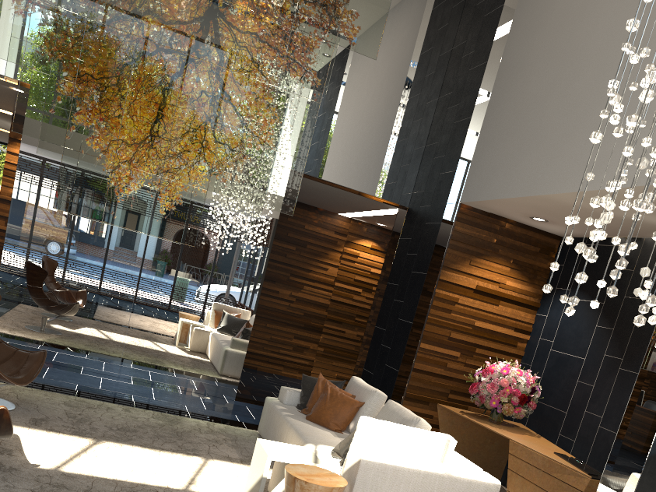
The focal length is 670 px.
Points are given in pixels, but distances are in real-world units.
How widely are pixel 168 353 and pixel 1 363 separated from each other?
256cm

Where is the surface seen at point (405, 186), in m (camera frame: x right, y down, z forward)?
(0.94, -0.69, 8.61)

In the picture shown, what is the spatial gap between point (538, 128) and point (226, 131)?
9.66 ft

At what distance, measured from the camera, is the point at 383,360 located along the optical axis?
8.00 meters

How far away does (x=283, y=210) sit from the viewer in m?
7.25

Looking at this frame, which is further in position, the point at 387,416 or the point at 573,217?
the point at 387,416

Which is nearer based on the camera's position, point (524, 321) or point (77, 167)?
point (77, 167)

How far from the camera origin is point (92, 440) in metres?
5.03

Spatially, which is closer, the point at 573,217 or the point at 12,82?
the point at 573,217

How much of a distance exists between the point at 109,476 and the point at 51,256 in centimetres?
378

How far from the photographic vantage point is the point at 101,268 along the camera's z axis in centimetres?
762

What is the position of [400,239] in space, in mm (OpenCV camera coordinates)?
(894, -66, 8586)

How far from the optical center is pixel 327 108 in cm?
833

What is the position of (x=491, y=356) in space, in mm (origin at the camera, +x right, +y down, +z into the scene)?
(1831, 1206, 7462)

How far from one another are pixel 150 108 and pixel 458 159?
3.20 m

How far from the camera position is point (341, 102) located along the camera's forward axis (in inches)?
329

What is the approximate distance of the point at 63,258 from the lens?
751 cm

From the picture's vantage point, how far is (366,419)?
167 inches

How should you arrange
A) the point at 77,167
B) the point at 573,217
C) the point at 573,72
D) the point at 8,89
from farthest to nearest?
the point at 8,89 → the point at 77,167 → the point at 573,72 → the point at 573,217

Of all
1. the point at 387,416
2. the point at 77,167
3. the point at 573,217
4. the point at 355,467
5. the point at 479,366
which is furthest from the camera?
the point at 479,366

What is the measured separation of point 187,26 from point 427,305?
140 inches

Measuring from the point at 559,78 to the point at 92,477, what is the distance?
4.97 metres

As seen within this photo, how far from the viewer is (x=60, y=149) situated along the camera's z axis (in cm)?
752
